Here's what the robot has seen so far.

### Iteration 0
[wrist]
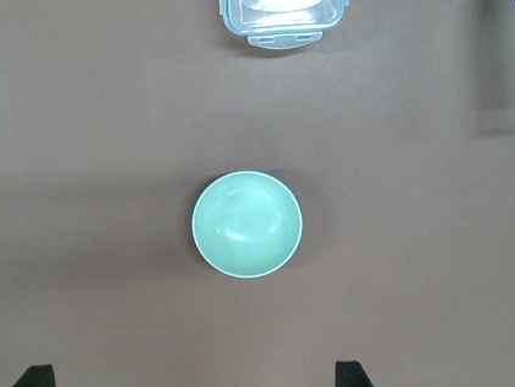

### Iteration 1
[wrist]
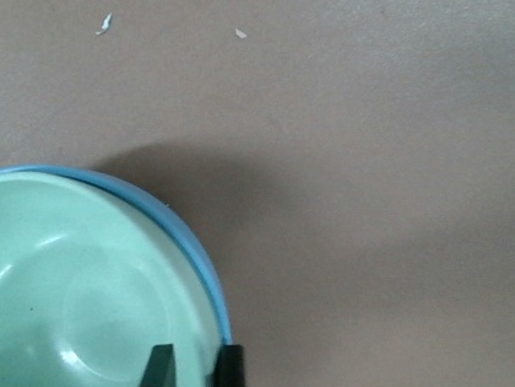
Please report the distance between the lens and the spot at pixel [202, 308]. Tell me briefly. Approximately 15.1 centimetres.
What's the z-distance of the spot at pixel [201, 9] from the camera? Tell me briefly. 19.4 centimetres or so.
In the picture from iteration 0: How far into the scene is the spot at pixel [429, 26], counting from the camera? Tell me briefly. 58.6 centimetres, roughly.
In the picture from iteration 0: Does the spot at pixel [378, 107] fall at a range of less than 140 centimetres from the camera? yes
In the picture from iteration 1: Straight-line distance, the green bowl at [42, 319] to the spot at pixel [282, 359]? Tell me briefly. It's about 10.9 centimetres.
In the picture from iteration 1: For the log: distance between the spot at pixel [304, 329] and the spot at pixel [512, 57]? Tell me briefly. It comes to 14.2 centimetres.
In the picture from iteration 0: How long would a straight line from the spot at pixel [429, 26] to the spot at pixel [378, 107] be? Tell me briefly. ~11.2 centimetres
